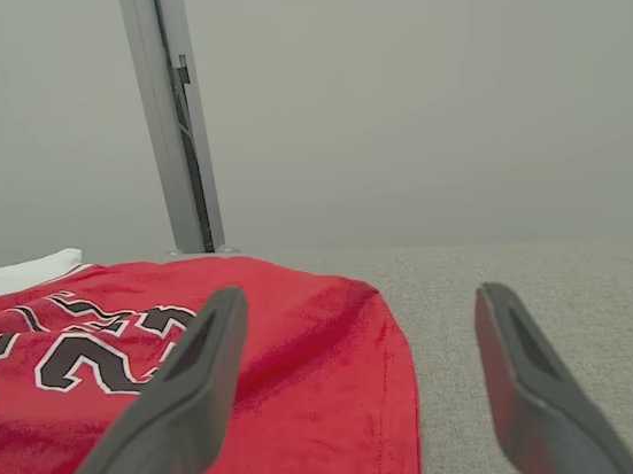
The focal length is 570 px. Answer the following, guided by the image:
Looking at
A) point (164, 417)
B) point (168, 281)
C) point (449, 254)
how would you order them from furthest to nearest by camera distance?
1. point (449, 254)
2. point (168, 281)
3. point (164, 417)

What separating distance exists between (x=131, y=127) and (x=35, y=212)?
7.98 inches

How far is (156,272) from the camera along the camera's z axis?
43.7 cm

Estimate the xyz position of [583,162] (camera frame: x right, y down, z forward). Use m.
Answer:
(0.335, -0.094, 0.698)

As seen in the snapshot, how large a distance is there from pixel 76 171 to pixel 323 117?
345 mm

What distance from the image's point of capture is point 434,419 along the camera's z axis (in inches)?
11.01

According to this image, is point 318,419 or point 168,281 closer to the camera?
point 318,419

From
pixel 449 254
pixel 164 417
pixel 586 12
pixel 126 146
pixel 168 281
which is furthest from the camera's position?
pixel 126 146

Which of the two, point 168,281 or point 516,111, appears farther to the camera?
point 516,111

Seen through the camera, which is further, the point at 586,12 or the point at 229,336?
the point at 586,12

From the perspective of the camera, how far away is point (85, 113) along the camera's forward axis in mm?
756

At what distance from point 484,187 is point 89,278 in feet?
1.628

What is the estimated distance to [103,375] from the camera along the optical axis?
0.975ft

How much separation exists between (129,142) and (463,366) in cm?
59.3

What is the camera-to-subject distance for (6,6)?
2.335 feet

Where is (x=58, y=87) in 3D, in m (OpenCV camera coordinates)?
(-0.327, -0.189, 0.747)

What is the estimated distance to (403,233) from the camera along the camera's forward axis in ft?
2.551

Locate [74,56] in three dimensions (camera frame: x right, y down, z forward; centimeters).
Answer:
(-29.9, -22.3, 72.8)

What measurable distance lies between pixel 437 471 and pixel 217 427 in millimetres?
191

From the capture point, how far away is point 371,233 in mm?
785

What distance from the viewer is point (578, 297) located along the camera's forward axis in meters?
0.384

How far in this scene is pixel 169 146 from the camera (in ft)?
2.525

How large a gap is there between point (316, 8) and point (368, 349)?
1.587 ft
